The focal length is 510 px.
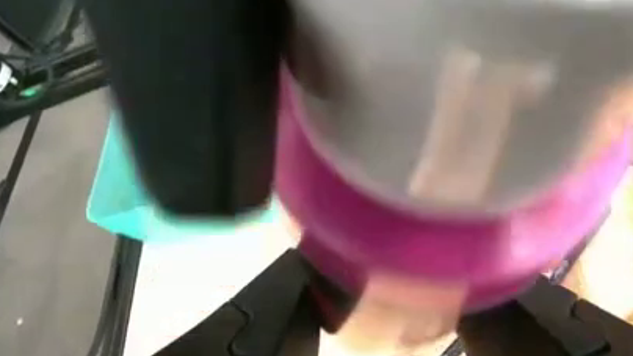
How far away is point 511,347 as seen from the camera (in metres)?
0.073

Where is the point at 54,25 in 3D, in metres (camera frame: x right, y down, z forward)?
(-1.414, -0.824, 2.796)

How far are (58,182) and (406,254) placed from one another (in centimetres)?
223.5

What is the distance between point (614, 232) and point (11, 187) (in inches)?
92.86

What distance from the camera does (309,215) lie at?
0.217 feet

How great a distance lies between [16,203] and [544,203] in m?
2.381

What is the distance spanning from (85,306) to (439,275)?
1776mm

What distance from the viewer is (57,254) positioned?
1821mm

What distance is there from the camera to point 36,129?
2347 mm

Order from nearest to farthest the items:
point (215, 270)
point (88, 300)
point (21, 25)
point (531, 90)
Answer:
point (531, 90), point (215, 270), point (88, 300), point (21, 25)

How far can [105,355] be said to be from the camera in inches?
15.81

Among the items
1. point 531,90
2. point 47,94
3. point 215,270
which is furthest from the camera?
point 47,94

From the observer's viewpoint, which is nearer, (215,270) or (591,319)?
(591,319)

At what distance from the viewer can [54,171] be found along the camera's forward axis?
2101mm

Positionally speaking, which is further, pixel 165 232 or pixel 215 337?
pixel 165 232

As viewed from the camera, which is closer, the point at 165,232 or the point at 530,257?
the point at 530,257

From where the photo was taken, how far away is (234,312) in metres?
0.071

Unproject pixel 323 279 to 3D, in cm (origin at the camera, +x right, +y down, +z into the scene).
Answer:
(0.1, 1.5, 7.8)

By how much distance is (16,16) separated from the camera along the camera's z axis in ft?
8.500

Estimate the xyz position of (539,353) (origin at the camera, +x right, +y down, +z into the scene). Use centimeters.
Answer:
(2.9, 2.3, 6.5)

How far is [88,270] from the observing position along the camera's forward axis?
5.611ft

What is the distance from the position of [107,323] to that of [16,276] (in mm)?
1696

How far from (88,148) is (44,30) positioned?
1.053 metres
